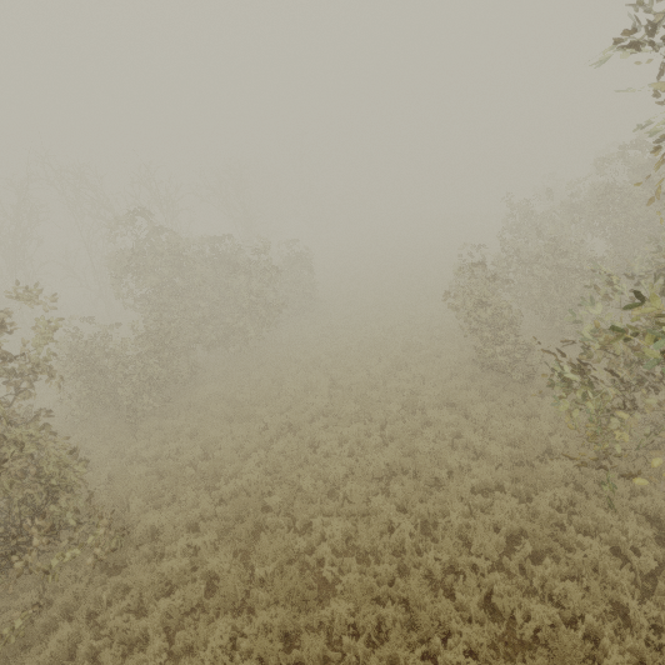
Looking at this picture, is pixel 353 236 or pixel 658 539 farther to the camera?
pixel 353 236

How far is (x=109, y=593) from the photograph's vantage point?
9.12m

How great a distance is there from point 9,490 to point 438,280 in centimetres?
2433

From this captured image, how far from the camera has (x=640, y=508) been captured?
884 centimetres

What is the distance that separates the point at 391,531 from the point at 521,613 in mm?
3006

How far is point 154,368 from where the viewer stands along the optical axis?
15.6m

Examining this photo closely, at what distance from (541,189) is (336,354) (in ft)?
99.6

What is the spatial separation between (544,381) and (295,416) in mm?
8460

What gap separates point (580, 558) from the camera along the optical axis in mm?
7650

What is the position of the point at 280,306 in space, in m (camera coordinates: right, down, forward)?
(-2.36, -1.23, 18.40)

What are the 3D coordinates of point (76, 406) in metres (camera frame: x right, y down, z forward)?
(-10.03, 2.86, 16.14)

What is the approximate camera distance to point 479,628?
23.1 ft

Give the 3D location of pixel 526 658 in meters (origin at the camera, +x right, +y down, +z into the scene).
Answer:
(3.06, 5.09, 6.55)

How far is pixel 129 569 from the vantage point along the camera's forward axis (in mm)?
9612

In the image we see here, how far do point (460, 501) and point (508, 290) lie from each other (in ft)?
36.0

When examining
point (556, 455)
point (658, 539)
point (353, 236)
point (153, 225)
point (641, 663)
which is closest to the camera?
point (641, 663)

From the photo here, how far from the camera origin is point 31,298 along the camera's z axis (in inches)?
350

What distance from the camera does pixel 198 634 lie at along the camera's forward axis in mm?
8136

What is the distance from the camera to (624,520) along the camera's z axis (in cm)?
842

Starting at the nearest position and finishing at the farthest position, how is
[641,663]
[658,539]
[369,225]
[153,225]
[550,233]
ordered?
[641,663]
[658,539]
[550,233]
[153,225]
[369,225]

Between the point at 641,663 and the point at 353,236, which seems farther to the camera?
the point at 353,236

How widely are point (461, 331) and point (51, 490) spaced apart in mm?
16131

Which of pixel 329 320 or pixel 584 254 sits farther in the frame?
pixel 329 320
